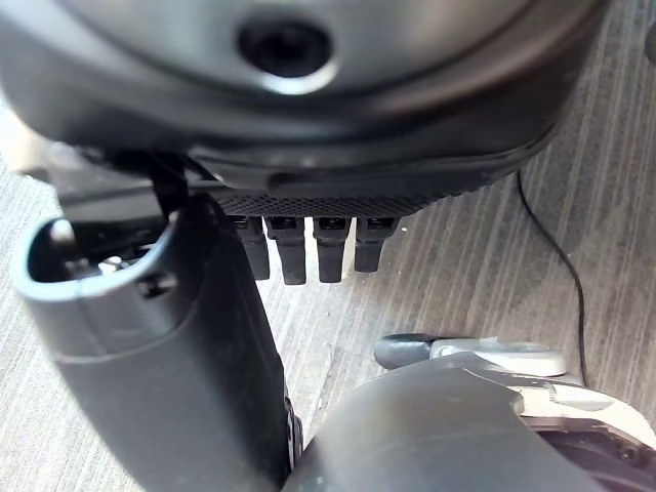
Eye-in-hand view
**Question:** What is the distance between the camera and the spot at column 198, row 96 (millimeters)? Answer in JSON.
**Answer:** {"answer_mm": 42}

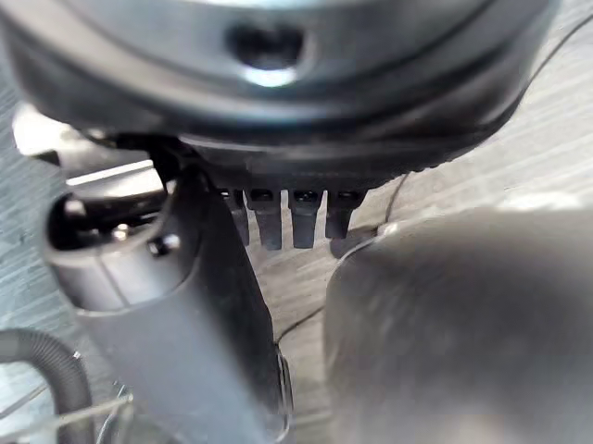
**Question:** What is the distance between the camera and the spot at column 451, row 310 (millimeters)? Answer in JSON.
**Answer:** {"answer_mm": 90}

